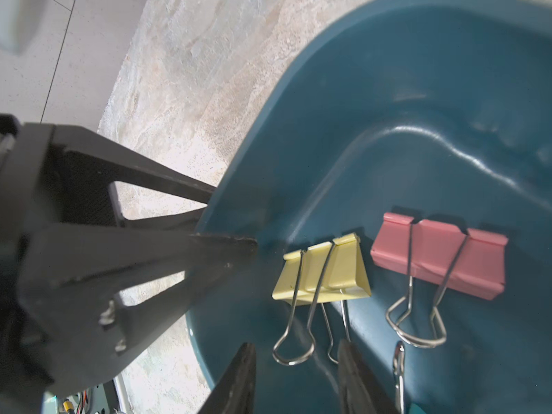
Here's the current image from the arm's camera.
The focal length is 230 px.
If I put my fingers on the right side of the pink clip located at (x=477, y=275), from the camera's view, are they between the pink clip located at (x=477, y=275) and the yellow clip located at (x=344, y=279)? No.
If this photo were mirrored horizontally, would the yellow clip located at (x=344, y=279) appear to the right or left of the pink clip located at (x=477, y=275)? Right.
